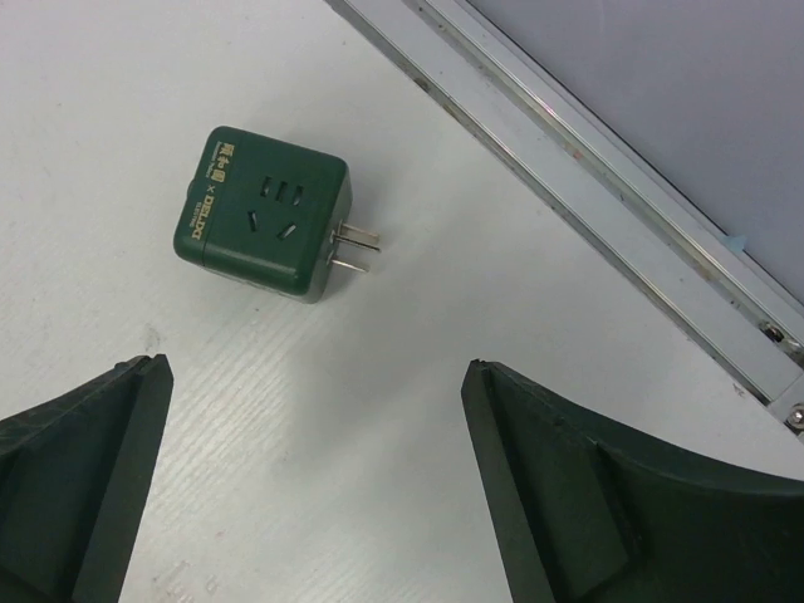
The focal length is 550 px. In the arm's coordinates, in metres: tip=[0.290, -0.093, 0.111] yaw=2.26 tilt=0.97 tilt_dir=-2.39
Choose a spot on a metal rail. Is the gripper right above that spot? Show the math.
Metal rail: pixel (601, 189)
Going straight down, the gripper lands at: (341, 360)
Error right in the image ≈ 0.131 m
Error up in the image ≈ 0.085 m
Image right, in the arm's axes = (cos(yaw), sin(yaw)) = (cos(2.26), sin(2.26)) = (-0.636, 0.772)
Image up, in the arm's axes = (-sin(yaw), cos(yaw)) = (-0.772, -0.636)
Move = error right · image right + error up · image up = 0.131 · (-0.636, 0.772) + 0.085 · (-0.772, -0.636) = (-0.149, 0.047) m
Target = tip + move = (0.290, -0.093) + (-0.149, 0.047) = (0.141, -0.046) m
Length of the move = √((-0.149)² + 0.047²) = 0.156 m
Lined up (within 0.02 m)? 0.156 ≥ 0.02, so no
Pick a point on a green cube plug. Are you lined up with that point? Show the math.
Green cube plug: pixel (255, 207)
Going straight down, the gripper lands at: (341, 360)
Error right in the image ≈ -0.028 m
Error up in the image ≈ 0.060 m
Image right, in the arm's axes = (cos(yaw), sin(yaw)) = (cos(2.26), sin(2.26)) = (-0.636, 0.772)
Image up, in the arm's axes = (-sin(yaw), cos(yaw)) = (-0.772, -0.636)
Move = error right · image right + error up · image up = -0.028 · (-0.636, 0.772) + 0.060 · (-0.772, -0.636) = (-0.029, -0.060) m
Target = tip + move = (0.290, -0.093) + (-0.029, -0.060) = (0.261, -0.153) m
Length of the move = √((-0.029)² + (-0.060)²) = 0.067 m
Lined up (within 0.02 m)? 0.067 ≥ 0.02, so no
